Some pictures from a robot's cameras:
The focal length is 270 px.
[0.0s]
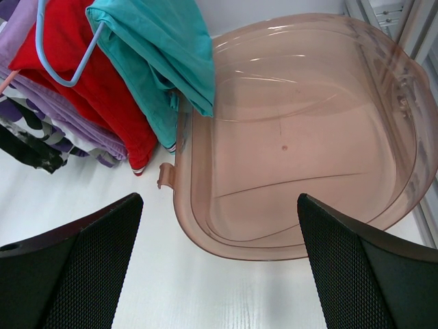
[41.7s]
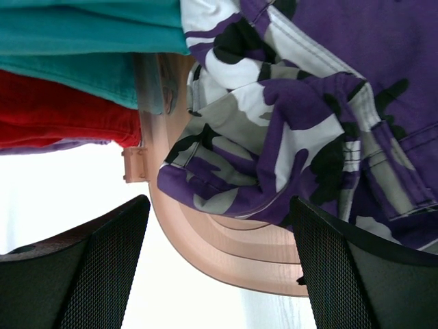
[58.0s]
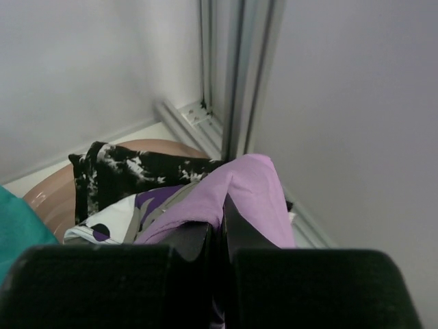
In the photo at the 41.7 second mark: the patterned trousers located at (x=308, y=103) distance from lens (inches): 7.2
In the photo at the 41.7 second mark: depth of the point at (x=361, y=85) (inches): 7.2
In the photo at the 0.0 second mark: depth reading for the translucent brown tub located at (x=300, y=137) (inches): 18.9
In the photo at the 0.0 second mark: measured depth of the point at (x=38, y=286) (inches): 2.6
